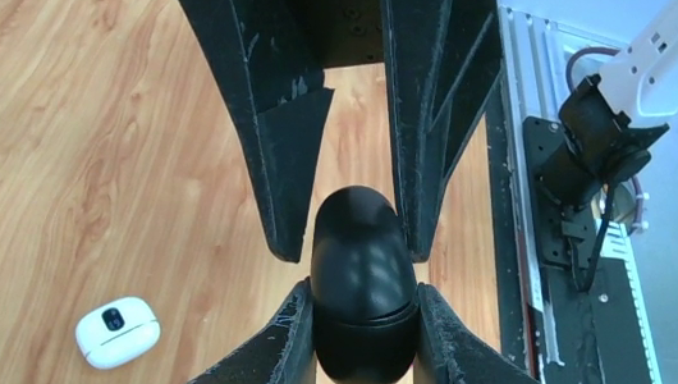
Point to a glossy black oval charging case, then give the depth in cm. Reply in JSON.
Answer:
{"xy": [363, 288], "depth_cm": 11.4}

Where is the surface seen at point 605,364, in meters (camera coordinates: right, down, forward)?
(0.250, 0.161, 0.493)

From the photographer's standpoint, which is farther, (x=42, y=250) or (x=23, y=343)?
(x=42, y=250)

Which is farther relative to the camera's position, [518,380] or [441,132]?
[441,132]

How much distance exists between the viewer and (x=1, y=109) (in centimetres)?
51.1

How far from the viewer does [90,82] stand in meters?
0.550

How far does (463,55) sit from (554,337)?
41.4 centimetres

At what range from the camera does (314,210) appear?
520 mm

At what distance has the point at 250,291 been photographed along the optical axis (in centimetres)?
46.4

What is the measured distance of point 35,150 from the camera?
495mm

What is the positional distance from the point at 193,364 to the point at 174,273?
79 millimetres

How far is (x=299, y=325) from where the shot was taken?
109 millimetres

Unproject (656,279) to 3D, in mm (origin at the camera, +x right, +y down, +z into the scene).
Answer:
(342, 94, 566)

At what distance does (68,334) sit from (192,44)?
330 millimetres

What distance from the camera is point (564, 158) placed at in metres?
0.561

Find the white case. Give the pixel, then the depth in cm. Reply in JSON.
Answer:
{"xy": [118, 332], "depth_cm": 39.7}

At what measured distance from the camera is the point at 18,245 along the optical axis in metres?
0.445

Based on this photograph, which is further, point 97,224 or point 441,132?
point 97,224

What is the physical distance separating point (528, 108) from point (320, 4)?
55.1cm
